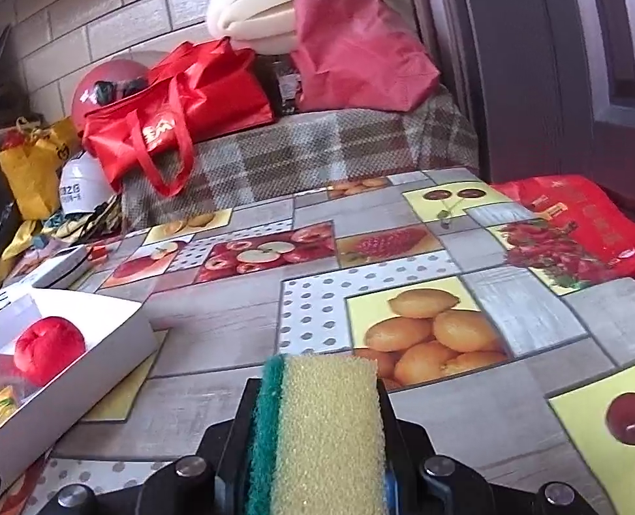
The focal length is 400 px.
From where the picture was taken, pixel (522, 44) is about 0.627 m away.
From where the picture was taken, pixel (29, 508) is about 0.164 m away.
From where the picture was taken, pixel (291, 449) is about 0.080 m away.
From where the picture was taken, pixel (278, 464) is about 0.076 m away.
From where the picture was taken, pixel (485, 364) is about 0.224 m away.
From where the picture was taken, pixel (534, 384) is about 0.197 m away.
